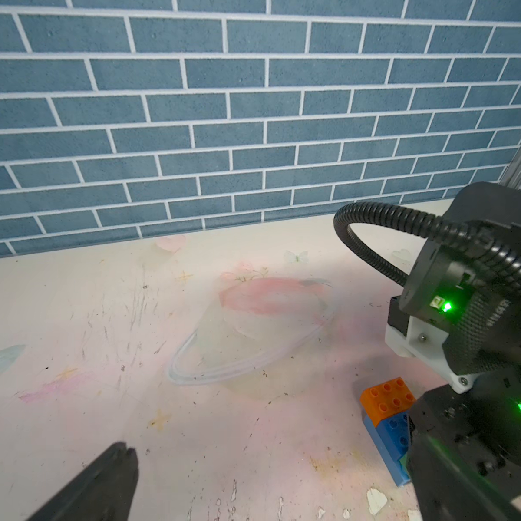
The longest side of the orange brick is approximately 5 cm.
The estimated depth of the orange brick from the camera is 30 cm.
